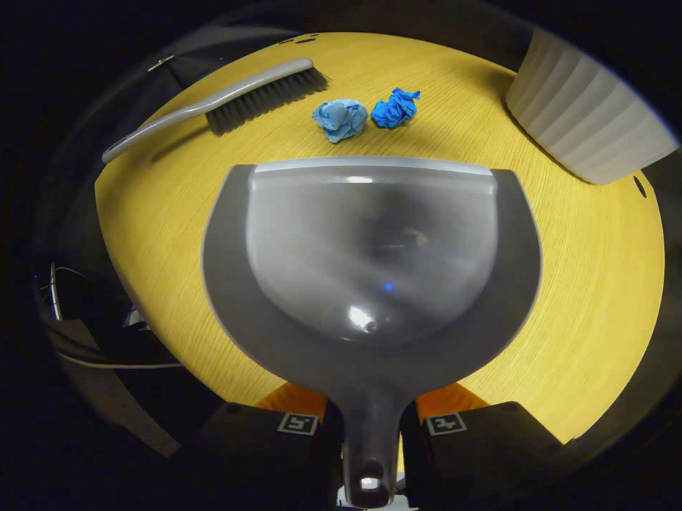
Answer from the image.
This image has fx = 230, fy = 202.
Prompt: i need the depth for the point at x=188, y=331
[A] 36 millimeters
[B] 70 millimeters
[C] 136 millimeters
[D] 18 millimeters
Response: C

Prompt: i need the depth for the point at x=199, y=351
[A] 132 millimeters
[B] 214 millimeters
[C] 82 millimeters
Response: A

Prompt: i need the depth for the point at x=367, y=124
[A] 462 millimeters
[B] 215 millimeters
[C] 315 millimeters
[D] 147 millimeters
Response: D

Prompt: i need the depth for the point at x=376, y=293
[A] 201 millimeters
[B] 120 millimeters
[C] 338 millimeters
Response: B

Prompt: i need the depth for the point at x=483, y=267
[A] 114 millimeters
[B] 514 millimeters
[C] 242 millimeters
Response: A

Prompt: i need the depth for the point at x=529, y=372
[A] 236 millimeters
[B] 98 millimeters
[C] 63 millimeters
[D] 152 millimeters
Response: B

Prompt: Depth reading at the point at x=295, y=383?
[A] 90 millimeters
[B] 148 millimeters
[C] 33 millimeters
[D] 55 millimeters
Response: A

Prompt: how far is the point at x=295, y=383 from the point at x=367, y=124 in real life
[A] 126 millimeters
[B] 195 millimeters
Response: B

